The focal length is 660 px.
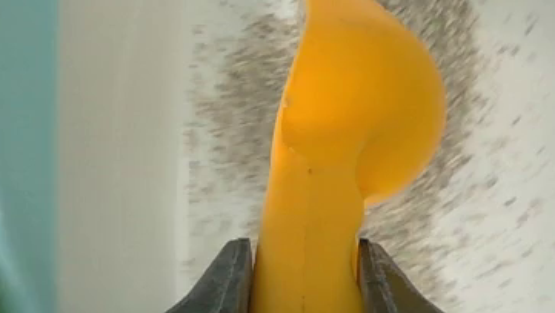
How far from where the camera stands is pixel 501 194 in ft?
1.087

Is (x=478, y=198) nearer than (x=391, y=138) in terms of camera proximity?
No

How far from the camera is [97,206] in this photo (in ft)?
1.257

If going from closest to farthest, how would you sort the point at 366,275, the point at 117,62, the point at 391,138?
the point at 366,275
the point at 391,138
the point at 117,62

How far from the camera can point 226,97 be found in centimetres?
40.4

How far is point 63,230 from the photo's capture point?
35.9 cm

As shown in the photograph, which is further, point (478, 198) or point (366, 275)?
point (478, 198)

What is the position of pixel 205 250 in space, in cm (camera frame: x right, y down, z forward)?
(-4.5, 6.0, 42.3)

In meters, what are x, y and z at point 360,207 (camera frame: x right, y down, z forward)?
(0.019, 0.012, 0.146)

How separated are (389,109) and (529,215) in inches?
7.40

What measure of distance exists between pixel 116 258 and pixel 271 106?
0.130 metres

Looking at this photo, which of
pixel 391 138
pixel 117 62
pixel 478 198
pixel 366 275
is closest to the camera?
pixel 366 275

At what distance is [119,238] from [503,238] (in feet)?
0.723

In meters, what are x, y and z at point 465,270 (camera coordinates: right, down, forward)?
(0.100, 0.061, 0.344)

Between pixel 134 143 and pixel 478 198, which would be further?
pixel 134 143

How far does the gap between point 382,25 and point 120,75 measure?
0.236m

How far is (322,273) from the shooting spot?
0.127 metres

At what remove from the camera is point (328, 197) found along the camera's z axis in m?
0.145

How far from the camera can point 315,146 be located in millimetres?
156

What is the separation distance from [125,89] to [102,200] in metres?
0.065

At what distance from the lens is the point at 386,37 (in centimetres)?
17.9

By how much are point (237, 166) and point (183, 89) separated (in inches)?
2.33

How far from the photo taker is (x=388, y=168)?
0.557 ft
